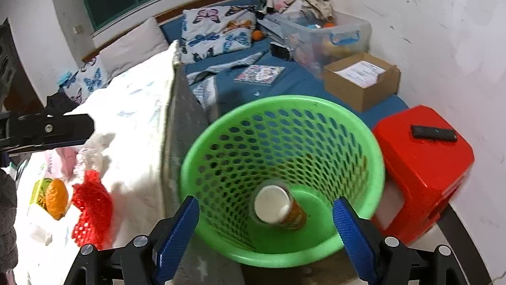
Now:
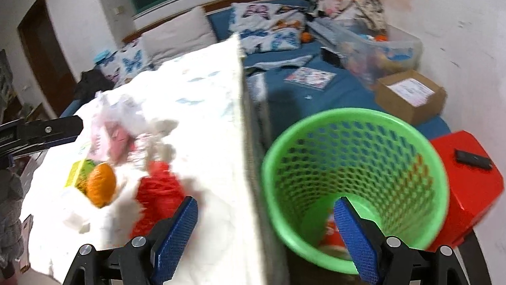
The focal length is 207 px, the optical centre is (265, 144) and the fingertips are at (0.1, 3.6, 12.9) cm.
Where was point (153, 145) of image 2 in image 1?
[90, 157]
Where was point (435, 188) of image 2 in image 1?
[369, 167]
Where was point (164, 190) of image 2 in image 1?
[96, 197]
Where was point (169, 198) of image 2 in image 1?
[99, 204]
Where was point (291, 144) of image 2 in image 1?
[213, 140]
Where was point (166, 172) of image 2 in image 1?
[96, 181]
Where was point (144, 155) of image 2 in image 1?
[83, 168]
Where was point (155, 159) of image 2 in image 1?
[91, 169]
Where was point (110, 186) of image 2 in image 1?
[62, 198]
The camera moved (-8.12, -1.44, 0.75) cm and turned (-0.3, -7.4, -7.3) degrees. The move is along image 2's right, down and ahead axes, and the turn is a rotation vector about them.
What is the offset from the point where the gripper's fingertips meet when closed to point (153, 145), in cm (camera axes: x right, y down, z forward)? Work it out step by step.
In image 1: (90, 157)
Lens distortion: too large to triangulate
Estimated depth ≈ 25.7 cm
Right of the camera ≈ -15.6 cm
Down from the camera ≈ 0.1 cm
From the fingertips = (right, down, depth) − fingertips = (-15.6, 0.1, 25.7) − (0.1, 3.6, 12.9) = (-15.7, -3.5, 12.8) cm
Between the fingers? no
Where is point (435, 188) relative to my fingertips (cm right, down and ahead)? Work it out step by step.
In image 1: (369, 167)
Lens distortion: too large to triangulate
Estimated depth ≈ 21.1 cm
Right of the camera ≈ 23.9 cm
Down from the camera ≈ 6.2 cm
From the fingertips = (right, down, depth) − fingertips = (23.9, 6.2, 21.1) − (0.1, 3.6, 12.9) = (23.8, 2.6, 8.2) cm
Between the fingers? no
